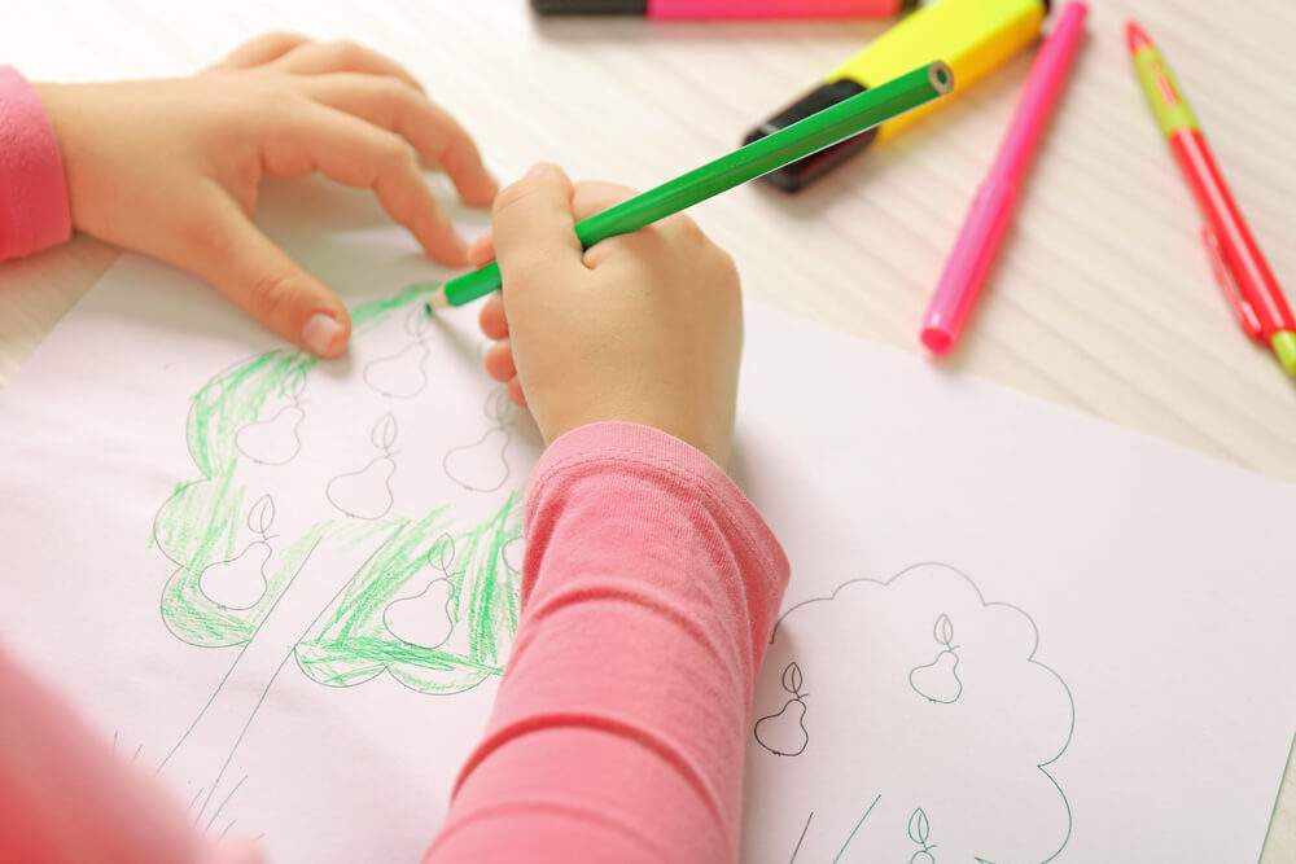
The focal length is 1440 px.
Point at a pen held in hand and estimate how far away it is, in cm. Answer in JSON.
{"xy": [734, 170], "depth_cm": 34.4}
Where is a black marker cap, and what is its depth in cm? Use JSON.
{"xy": [824, 156], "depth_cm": 44.0}
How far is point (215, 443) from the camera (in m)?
0.376
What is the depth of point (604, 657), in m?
0.300
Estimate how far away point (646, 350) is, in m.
0.349
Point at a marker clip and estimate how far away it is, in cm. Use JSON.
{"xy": [1231, 286], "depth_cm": 42.6}
